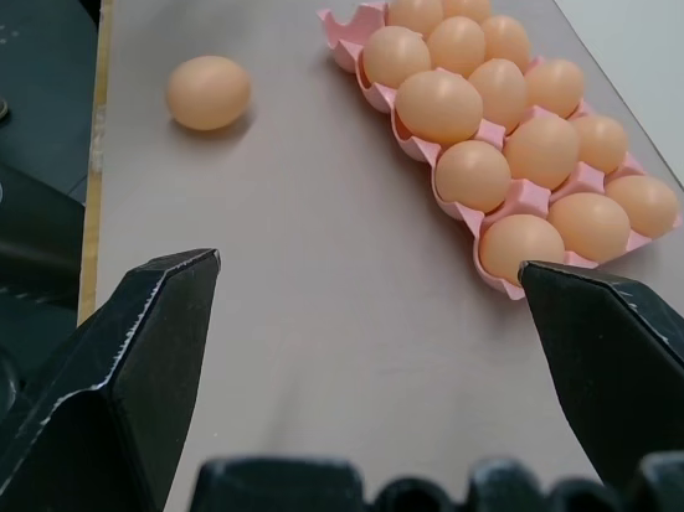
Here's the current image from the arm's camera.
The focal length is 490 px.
camera range to the point at 493,215:
26 cm
straight-line distance the point at 556,124 to the point at 288,66:
17 cm
d(the egg carton at 376,88, the point at 636,367):
24 cm
viewer distance to the egg carton at 376,88:
28 cm
farther of the point at 288,66 and the point at 556,124:
the point at 288,66
